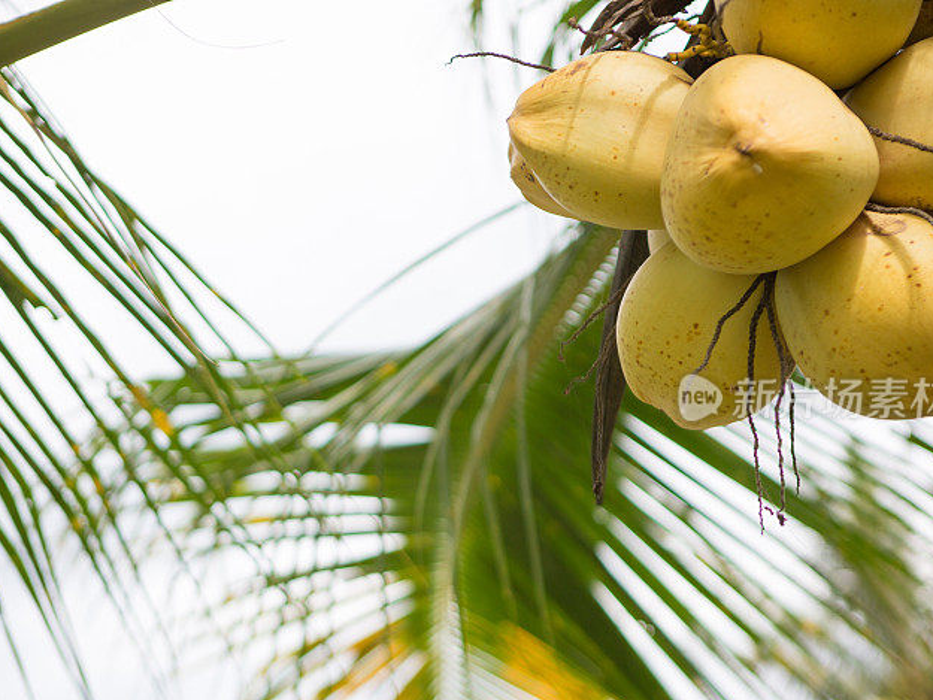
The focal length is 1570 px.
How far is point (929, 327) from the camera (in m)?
1.14
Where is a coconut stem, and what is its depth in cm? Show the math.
Position in the image: (611, 358)
Edges: (596, 499), (632, 230)
Size in the image = √((632 - 596)² + (499 - 230)²) = 271 px
True size ≈ 23.7 cm
Depth = focal length × true size / size in the image = 1570 × 23.7 / 271 = 137.3 cm
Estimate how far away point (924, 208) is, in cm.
119.9
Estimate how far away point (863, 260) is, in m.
1.15
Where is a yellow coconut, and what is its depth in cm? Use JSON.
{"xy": [890, 318], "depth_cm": 114.1}
